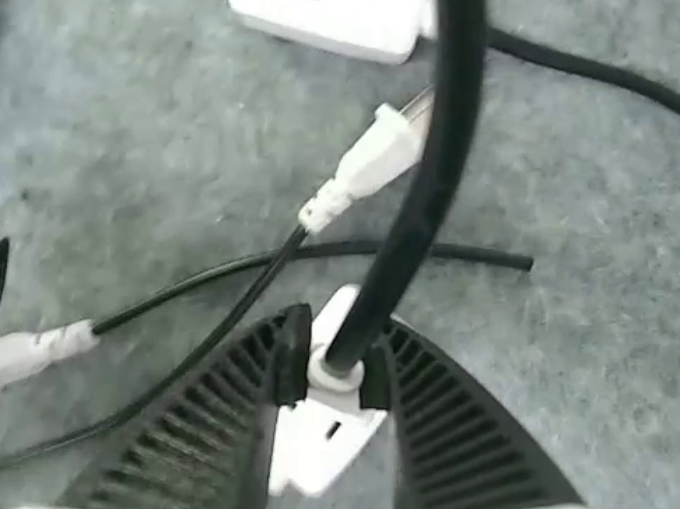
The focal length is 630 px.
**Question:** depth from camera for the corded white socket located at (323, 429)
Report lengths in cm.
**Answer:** ~16.4 centimetres

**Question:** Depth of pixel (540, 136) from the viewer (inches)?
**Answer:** ~6.8 inches

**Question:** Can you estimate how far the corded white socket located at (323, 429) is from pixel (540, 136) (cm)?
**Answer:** ~9.9 centimetres

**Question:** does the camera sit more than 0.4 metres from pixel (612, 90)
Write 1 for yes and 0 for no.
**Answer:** 0

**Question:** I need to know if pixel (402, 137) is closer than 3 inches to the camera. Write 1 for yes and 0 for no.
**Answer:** 0

